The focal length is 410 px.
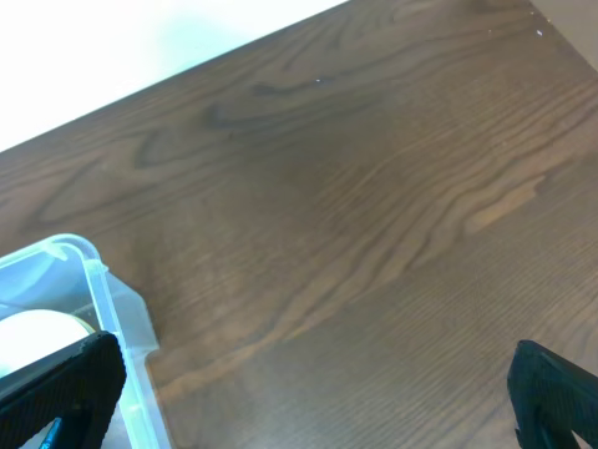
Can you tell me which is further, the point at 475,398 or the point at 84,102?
the point at 84,102

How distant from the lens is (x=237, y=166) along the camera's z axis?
1.533ft

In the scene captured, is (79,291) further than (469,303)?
No

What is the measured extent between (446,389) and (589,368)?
0.473 ft

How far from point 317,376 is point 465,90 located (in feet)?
1.239

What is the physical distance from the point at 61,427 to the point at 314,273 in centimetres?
35.4

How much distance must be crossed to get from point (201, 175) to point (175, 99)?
4.36 inches

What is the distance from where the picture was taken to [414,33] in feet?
1.709

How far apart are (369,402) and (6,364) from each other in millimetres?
324

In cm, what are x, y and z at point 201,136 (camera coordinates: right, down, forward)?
(-11.5, -10.4, 48.1)

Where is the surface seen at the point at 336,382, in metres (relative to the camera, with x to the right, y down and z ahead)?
(0.037, 0.153, 0.390)

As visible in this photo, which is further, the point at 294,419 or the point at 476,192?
the point at 476,192

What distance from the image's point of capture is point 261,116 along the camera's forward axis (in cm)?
48.8

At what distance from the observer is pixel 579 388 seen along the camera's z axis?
2.87 inches

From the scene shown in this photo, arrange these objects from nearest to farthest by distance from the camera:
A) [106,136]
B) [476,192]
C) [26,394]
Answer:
1. [26,394]
2. [476,192]
3. [106,136]

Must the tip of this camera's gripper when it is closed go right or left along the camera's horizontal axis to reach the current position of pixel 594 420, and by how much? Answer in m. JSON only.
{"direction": "right", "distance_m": 0.050}

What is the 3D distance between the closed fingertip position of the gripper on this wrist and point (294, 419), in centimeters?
32.3

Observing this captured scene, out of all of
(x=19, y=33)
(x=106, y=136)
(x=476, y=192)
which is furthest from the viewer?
(x=106, y=136)

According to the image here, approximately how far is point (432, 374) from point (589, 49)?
17.53 inches

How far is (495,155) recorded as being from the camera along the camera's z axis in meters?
0.461

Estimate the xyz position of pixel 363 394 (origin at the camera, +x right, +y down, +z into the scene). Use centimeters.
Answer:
(6.2, 16.3, 38.6)

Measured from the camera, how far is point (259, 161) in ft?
1.538

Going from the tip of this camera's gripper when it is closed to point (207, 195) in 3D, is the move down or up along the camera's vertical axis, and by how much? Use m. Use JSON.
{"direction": "up", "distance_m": 0.067}

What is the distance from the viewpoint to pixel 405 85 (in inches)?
19.53

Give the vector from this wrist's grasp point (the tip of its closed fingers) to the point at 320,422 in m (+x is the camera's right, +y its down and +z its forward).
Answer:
(0.018, 0.152, 0.285)

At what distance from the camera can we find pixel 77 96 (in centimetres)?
46.4

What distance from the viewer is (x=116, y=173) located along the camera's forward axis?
46.9 centimetres
